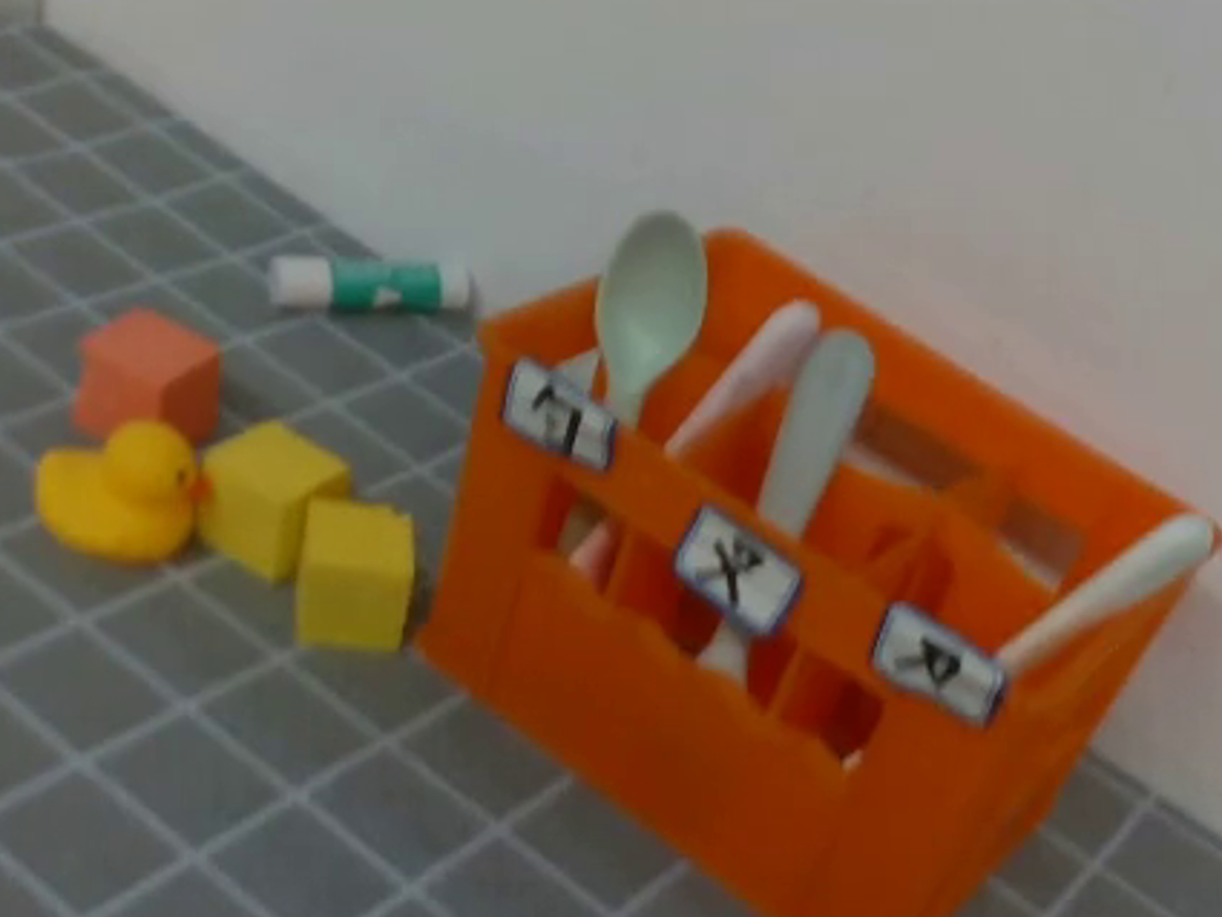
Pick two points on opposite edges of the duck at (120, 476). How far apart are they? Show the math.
Actual size ≈ 4.5 cm
Edge pixels: (120, 426), (120, 561)
Size in the image = 561 - 426 = 135 px
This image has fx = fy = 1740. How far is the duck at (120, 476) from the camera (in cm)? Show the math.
Depth = focal length × actual size / size in the image = 1740 × 4.5 / 135 = 58.0 cm
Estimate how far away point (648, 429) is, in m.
0.57
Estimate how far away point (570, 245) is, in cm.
71.1
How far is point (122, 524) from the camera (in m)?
0.58
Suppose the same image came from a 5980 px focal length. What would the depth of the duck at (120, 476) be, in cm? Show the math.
Depth = focal length × actual size / size in the image = 5980 × 4.5 / 135 = 199.3 cm
